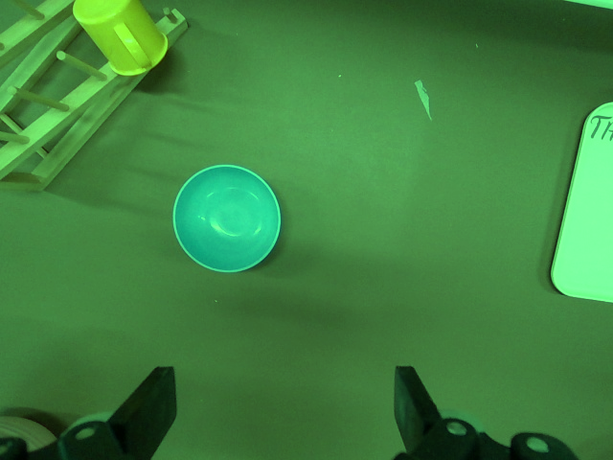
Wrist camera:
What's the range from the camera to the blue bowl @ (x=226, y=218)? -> 50.2 centimeters.
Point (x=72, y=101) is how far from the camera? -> 43.9 centimeters.
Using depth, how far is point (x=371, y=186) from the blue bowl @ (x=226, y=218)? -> 20.2 centimeters.
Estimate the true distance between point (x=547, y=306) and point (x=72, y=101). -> 68.1 centimeters.
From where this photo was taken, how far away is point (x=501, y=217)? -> 51.2 centimeters.
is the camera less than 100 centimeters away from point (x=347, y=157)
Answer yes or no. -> Yes.
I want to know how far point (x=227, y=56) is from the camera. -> 49.2 centimeters.
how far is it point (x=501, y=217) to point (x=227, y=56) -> 43.3 centimeters.
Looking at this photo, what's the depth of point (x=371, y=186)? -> 51.0 centimeters.
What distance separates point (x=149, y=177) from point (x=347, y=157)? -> 27.3 centimeters.
